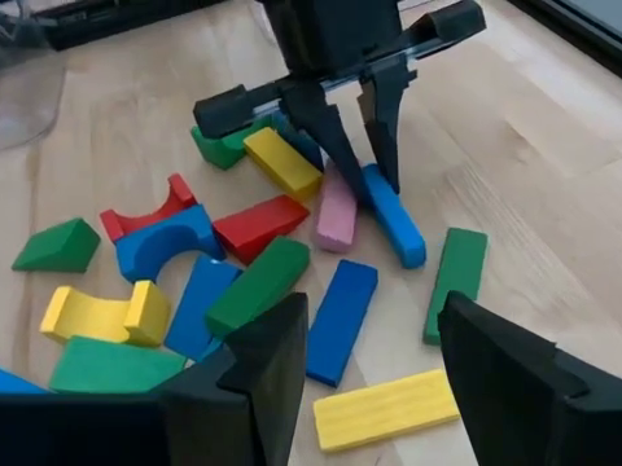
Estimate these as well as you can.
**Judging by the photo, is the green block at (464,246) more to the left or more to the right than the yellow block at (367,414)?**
right

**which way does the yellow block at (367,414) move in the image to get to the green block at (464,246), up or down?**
up

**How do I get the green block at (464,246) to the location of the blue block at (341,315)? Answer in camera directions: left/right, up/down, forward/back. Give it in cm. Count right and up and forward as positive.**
-7.5, -3.9, -1.5

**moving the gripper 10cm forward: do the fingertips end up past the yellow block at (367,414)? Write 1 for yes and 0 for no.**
1

